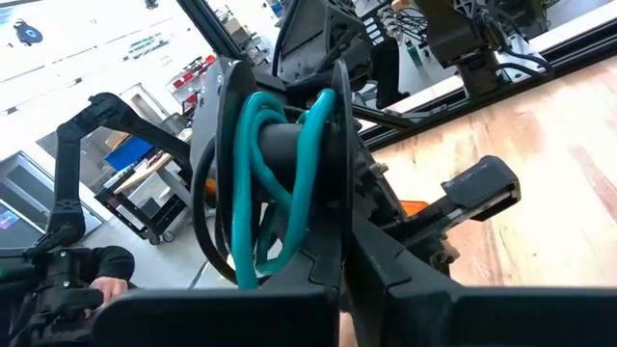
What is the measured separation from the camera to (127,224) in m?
3.29

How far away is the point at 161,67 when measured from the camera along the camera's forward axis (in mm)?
5040

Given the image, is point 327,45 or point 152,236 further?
point 152,236

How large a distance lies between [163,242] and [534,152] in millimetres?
3661

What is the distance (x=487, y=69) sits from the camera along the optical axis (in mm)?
488

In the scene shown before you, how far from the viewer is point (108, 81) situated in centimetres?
470.1

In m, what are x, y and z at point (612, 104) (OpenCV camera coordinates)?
(0.362, -0.079, 0.368)

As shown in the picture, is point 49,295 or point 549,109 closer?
point 549,109

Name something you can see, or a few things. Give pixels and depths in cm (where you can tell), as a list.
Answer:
- cord (253, 183)
- black reel (279, 145): 11.0 cm

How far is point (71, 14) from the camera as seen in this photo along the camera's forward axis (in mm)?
4409

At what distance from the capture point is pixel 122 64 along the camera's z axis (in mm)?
4790

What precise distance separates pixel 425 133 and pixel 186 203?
319.9cm

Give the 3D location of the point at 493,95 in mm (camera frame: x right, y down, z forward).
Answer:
(302, -123, 503)

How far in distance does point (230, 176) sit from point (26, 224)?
5.15 metres

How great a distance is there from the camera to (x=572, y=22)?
0.55 metres

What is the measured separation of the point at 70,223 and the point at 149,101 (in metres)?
5.04

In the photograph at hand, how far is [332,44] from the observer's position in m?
0.23

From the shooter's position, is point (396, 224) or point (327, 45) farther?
point (327, 45)
